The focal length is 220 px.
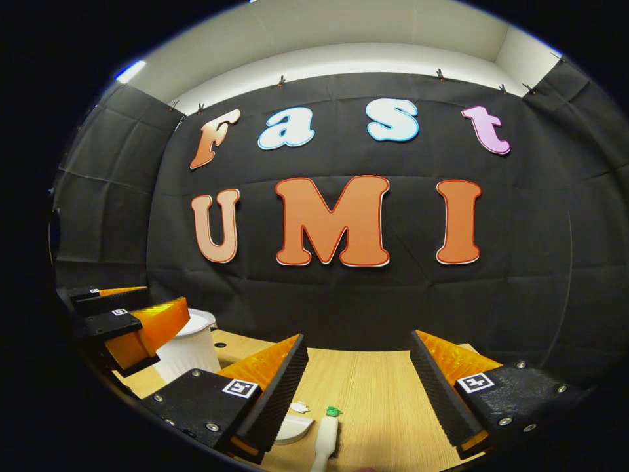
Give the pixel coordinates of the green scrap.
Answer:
(332, 412)

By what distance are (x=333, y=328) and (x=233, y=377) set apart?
0.534 m

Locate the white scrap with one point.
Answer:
(300,407)

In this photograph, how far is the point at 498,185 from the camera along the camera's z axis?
0.403m

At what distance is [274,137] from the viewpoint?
587 mm

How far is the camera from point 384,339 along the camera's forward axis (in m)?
0.514

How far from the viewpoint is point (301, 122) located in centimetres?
56.3

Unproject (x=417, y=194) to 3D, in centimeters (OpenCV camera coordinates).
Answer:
(25.7, -12.3, 47.3)

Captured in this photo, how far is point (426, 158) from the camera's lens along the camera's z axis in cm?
46.4

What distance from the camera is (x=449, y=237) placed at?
450 millimetres

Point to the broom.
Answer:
(325, 440)

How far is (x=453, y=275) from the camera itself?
44.7 centimetres

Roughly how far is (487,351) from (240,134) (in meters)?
1.185

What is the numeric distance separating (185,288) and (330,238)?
66.2cm

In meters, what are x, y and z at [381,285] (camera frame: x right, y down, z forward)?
(0.169, 0.146, 0.508)

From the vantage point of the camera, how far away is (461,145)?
432mm

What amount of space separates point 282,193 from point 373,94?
1.501ft

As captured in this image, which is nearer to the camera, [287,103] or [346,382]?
[346,382]

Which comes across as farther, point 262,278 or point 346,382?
point 262,278

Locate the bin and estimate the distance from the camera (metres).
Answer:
(192, 347), 0.302 metres
